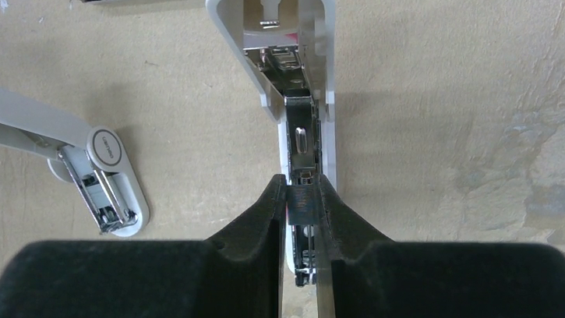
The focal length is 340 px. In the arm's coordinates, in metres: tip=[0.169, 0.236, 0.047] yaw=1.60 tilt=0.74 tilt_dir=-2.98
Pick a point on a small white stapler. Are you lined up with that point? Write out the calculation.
Small white stapler: at (12, 121)
Going straight down, the gripper lands at: (309, 162)
Gap right in the image ≈ -0.116 m
Gap up in the image ≈ 0.026 m
Image right, in the arm's axes = (cos(yaw), sin(yaw)) = (cos(1.60), sin(1.60)) = (-0.029, 1.000)
Image up, in the arm's axes = (-sin(yaw), cos(yaw)) = (-1.000, -0.029)
Move = gap right × image right + gap up × image up = -0.116 × (-0.029, 1.000) + 0.026 × (-1.000, -0.029) = (-0.023, -0.117) m
Goal = tip + move = (0.169, 0.236) + (-0.023, -0.117) = (0.146, 0.119) m
Length of the move = √((-0.023)² + (-0.117)²) = 0.119 m
Lined up (within 0.02 m)? 0.119 ≥ 0.02, so no
